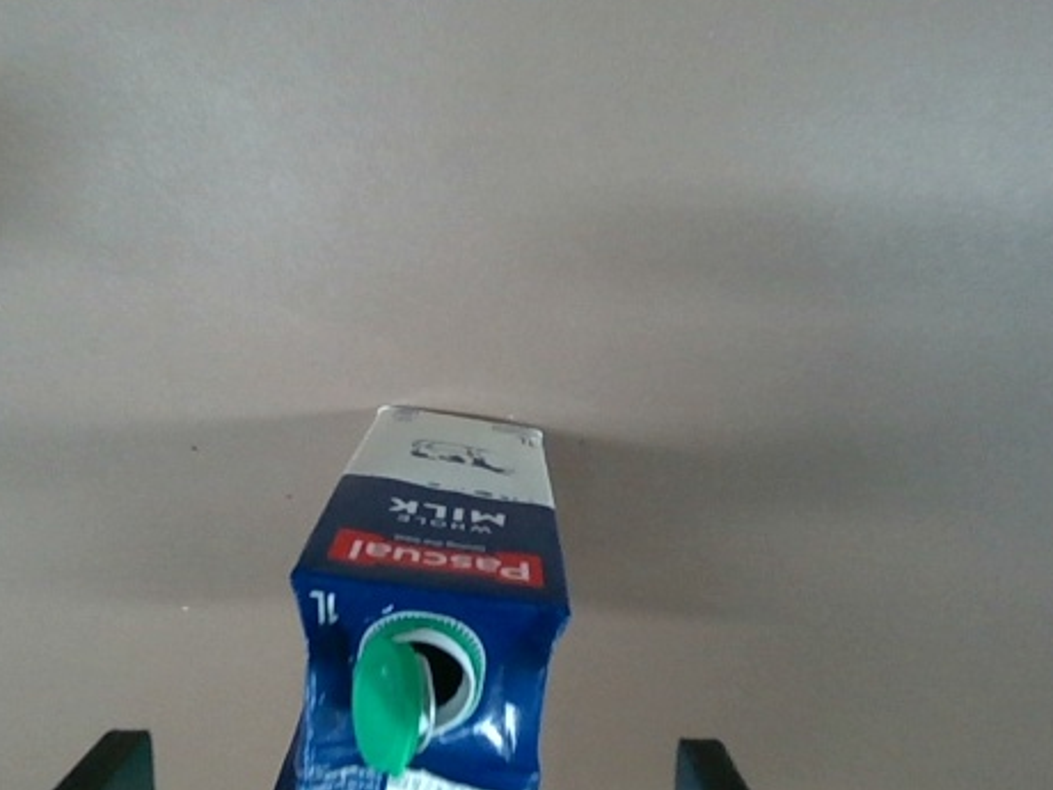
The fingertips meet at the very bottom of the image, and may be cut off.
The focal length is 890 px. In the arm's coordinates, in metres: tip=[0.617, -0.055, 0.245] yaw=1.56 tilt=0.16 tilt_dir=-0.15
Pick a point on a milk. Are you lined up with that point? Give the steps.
Milk: at (417, 646)
Spot straight below the gripper: (434, 650)
Gap right in the picture ≈ -0.004 m
Gap up in the picture ≈ 0.001 m
Picture right, in the arm's axes = (cos(yaw), sin(yaw)) = (cos(1.56), sin(1.56)) = (0.011, 1.000)
Picture up, in the arm's axes = (-sin(yaw), cos(yaw)) = (-1.000, 0.011)
Move = gap right × picture right + gap up × picture up = -0.004 × (0.011, 1.000) + 0.001 × (-1.000, 0.011) = (-0.001, -0.004) m
Goal = tip + move = (0.617, -0.055) + (-0.001, -0.004) = (0.616, -0.059) m
Distance to move = √((-0.001)² + (-0.004)²) = 0.004 m
Lined up (within 0.02 m)? 0.004 < 0.02, so yes
